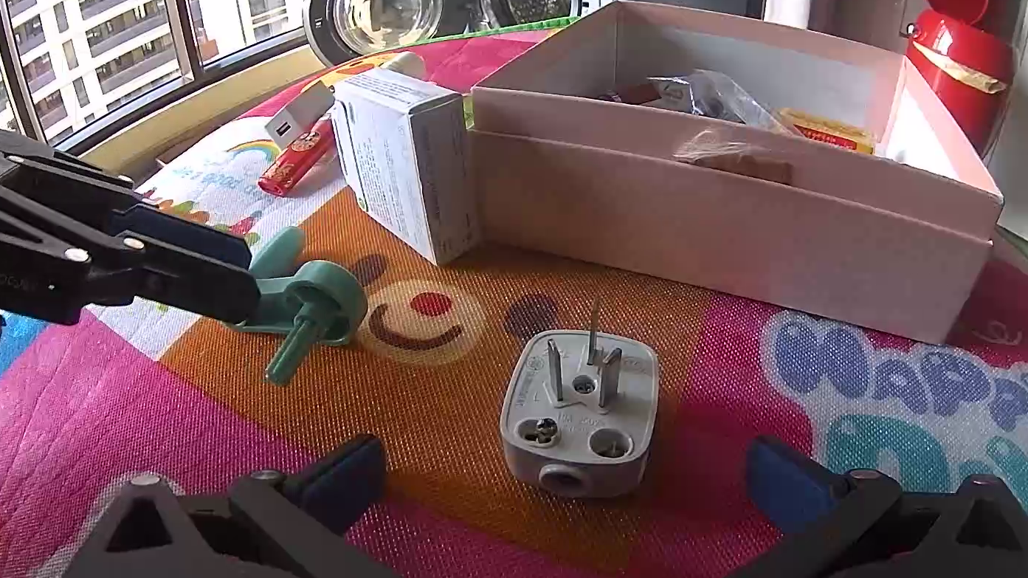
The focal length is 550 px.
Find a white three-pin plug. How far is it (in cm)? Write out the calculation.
Location: (580, 415)
Opposite edges: (507, 386), (658, 414)
Size in pixels = √((658 − 507)² + (414 − 386)²) = 154 px
Real size ≈ 4.1 cm
Distance from the camera = focal length × real size / size in pixels = 550 × 4.1 / 154 = 14.6 cm
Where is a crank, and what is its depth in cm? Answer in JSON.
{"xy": [314, 308], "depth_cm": 16.6}
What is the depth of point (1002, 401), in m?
0.159
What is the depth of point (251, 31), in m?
1.794
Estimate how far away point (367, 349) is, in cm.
18.8
